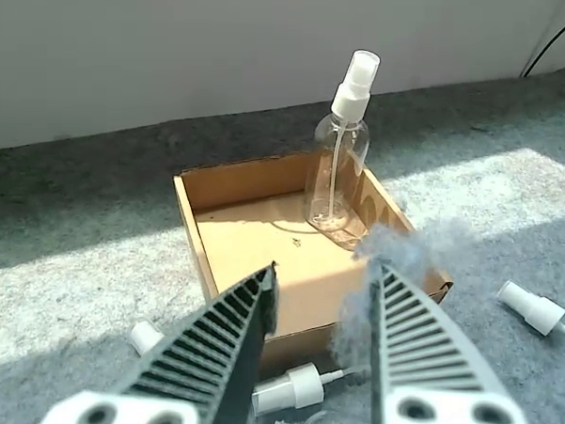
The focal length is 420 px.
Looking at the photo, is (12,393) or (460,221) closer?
(12,393)

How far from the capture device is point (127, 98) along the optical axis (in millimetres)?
408

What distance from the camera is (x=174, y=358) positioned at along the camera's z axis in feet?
0.315

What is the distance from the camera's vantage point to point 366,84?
0.276m

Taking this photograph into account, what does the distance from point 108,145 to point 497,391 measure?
401 mm

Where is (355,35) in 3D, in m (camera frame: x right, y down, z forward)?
(0.079, -0.189, 0.458)

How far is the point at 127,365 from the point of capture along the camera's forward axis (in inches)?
10.36

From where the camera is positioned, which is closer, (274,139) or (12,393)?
(12,393)

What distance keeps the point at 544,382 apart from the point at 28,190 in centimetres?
41.5

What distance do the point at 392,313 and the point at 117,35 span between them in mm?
356

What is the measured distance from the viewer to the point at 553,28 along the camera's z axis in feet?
1.866

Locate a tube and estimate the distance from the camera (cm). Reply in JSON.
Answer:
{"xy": [289, 391], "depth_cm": 24.2}

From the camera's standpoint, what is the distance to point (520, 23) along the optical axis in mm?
540

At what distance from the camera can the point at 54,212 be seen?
345 millimetres

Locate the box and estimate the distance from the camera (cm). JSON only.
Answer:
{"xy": [189, 216], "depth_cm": 29.8}

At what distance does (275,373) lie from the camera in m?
0.272

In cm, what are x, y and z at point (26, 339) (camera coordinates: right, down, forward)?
(-16.0, 8.0, 26.8)

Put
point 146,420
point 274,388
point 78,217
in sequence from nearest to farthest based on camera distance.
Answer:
1. point 146,420
2. point 274,388
3. point 78,217

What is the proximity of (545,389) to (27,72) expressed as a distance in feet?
1.502
